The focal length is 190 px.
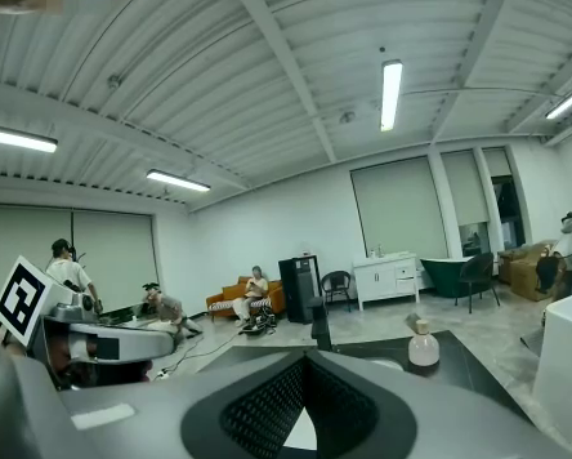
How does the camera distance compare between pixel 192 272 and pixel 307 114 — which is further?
pixel 192 272

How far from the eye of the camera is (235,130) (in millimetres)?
2449

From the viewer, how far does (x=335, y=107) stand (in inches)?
86.75

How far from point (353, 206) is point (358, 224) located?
0.341 m

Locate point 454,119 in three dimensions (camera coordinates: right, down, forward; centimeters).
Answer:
(251.8, -184.8, 223.6)

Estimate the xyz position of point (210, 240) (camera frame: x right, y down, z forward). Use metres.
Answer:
(-1.752, 0.227, 4.467)

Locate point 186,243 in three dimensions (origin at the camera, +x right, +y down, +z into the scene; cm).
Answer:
(-237.3, 27.3, 446.4)

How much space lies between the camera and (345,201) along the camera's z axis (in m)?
3.433

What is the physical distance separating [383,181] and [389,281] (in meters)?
1.809

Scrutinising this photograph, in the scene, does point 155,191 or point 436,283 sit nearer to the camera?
point 436,283

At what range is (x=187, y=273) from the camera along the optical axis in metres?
4.282

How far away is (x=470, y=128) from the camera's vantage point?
234.1 centimetres

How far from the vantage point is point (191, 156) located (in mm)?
2733

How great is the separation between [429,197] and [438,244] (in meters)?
0.847

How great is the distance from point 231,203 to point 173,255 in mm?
1740

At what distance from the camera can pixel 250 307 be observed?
3.236 meters

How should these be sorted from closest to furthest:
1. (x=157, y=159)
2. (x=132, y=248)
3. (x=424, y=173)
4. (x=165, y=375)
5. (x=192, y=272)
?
(x=165, y=375) < (x=157, y=159) < (x=424, y=173) < (x=132, y=248) < (x=192, y=272)

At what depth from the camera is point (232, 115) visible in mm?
2157

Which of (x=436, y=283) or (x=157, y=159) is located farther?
(x=157, y=159)

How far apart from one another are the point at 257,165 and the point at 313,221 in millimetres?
1438

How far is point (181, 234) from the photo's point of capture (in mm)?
4403

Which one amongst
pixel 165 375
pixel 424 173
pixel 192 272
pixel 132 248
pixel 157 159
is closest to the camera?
pixel 165 375

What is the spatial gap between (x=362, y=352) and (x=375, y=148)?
3.360 m
